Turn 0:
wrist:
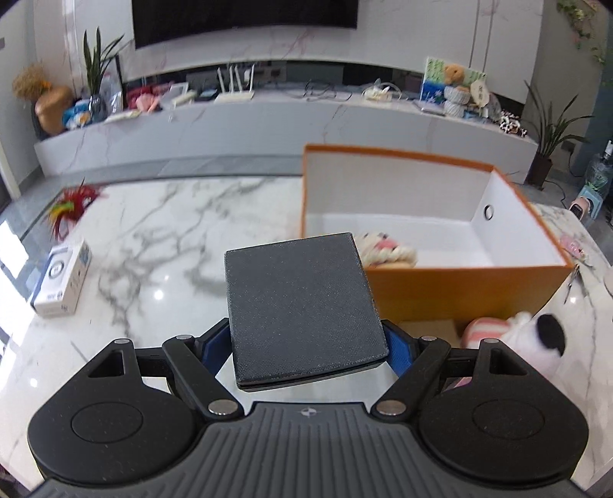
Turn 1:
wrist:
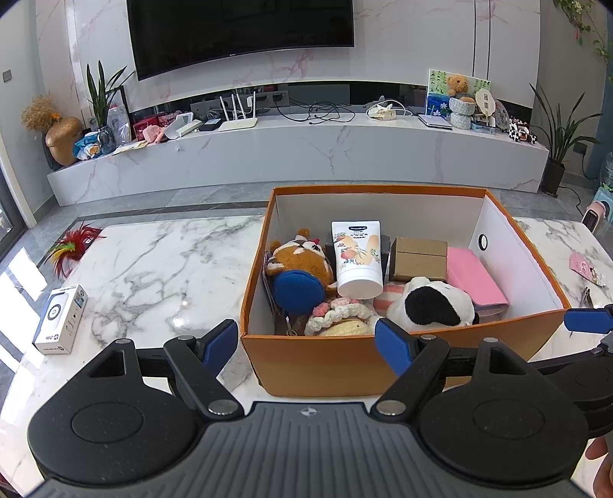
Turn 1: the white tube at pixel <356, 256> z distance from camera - 10.8 inches.
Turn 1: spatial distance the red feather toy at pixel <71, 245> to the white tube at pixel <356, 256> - 24.0 inches.
